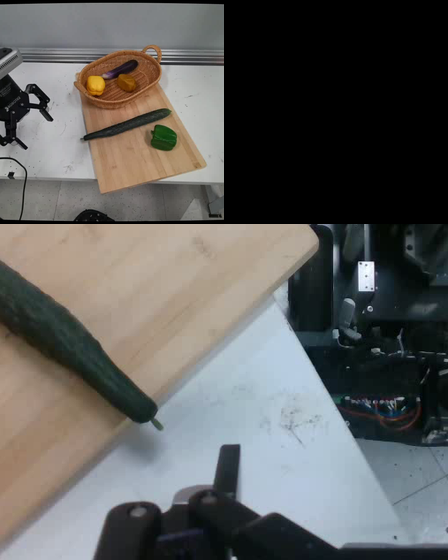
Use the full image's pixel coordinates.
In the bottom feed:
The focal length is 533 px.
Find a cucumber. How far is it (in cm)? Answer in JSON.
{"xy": [56, 341], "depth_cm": 36.2}
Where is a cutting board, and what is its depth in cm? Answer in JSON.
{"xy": [162, 250], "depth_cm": 41.0}
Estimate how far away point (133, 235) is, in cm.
41.3
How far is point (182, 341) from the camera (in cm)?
39.4
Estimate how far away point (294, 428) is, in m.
0.388
